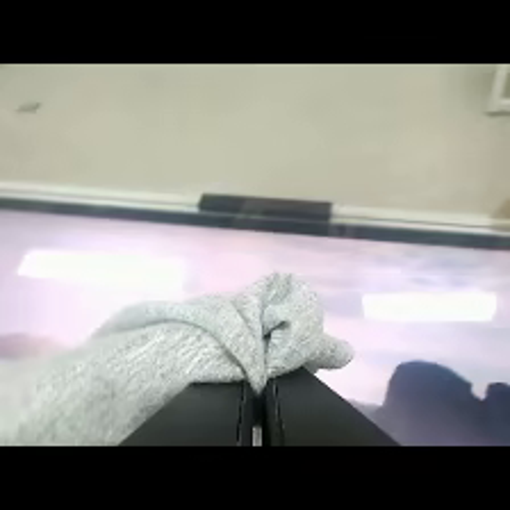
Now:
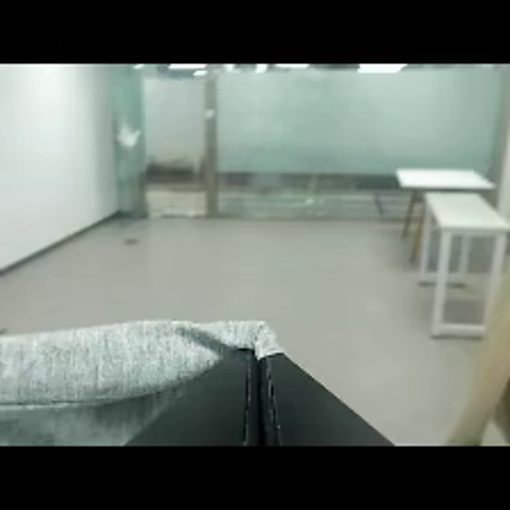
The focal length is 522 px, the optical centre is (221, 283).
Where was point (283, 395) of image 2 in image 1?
on the gripper
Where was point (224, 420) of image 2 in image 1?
on the gripper
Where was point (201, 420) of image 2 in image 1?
on the gripper
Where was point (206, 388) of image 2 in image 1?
on the gripper
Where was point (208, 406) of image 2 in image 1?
on the gripper
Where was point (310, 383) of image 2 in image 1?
on the gripper
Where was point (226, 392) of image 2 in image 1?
on the gripper
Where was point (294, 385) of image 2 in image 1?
on the gripper
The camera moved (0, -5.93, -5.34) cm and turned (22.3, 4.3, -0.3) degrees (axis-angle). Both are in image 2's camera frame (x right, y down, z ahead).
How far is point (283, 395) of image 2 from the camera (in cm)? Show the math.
In image 1: it moves with the camera, so can't triangulate
Depth by eye: about 12.6 cm
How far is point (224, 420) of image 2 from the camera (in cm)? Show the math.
In image 1: it moves with the camera, so can't triangulate
Depth by eye: about 11.2 cm
